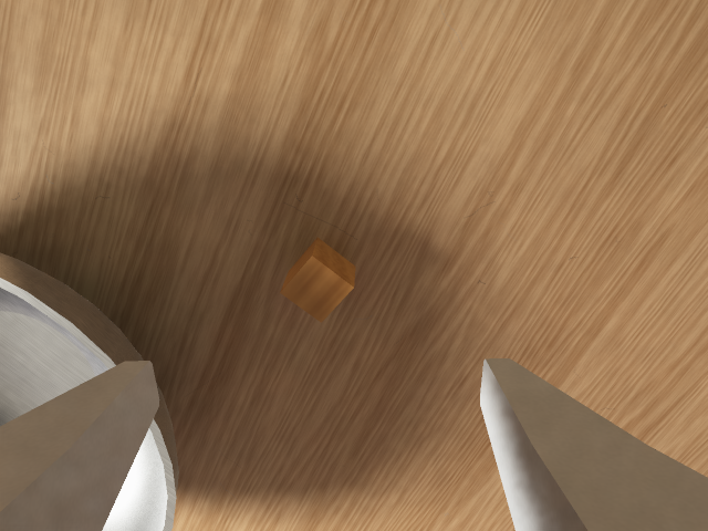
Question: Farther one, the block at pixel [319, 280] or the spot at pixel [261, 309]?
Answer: The spot at pixel [261, 309] is the farther one.

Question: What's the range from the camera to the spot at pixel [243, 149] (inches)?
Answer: 6.9 in.

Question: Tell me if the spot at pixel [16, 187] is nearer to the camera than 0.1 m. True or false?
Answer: false

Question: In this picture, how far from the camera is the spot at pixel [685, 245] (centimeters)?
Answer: Somewhere near 18.4 cm.

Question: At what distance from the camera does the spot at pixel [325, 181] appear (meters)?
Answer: 0.179 m or so.

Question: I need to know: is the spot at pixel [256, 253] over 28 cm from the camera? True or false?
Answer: false

